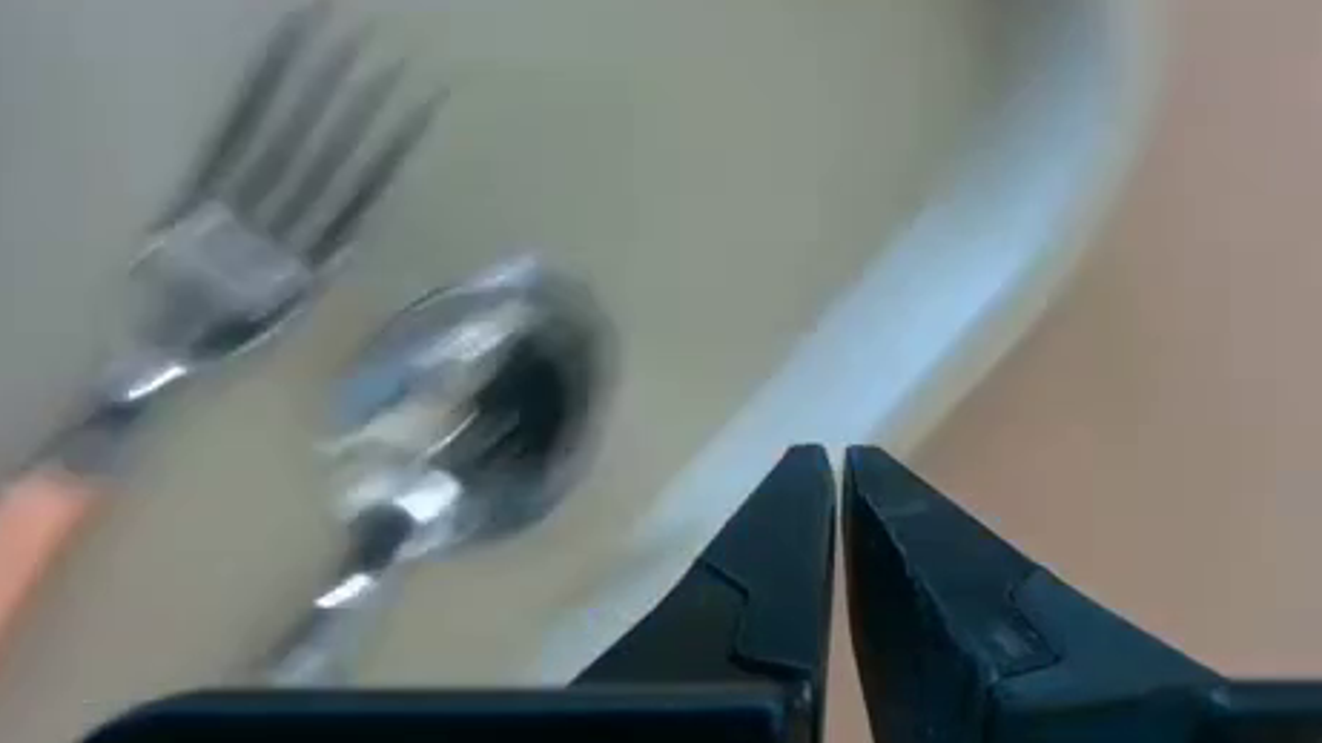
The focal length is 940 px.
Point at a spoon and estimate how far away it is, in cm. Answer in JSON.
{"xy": [468, 403], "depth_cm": 17.4}
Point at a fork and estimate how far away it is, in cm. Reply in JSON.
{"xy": [250, 233], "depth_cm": 16.3}
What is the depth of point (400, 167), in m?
0.165
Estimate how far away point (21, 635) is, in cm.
17.5
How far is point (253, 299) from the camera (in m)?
0.166
